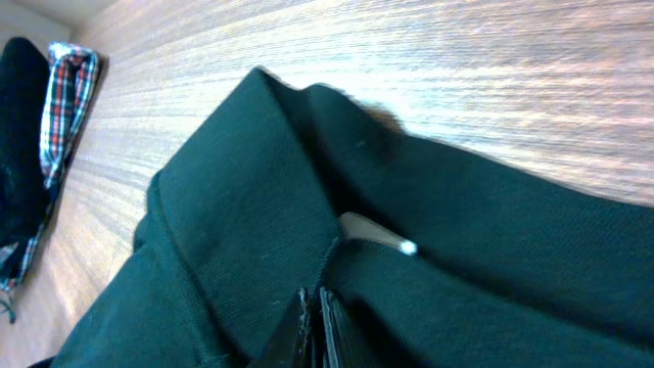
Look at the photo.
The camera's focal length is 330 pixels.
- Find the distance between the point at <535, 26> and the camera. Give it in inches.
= 4.1
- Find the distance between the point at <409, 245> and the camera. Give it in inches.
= 4.4
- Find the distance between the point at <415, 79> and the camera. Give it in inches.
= 5.1
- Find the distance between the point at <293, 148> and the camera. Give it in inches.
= 4.8
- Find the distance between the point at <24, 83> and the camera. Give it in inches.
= 18.8
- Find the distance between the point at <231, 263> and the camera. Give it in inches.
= 4.7
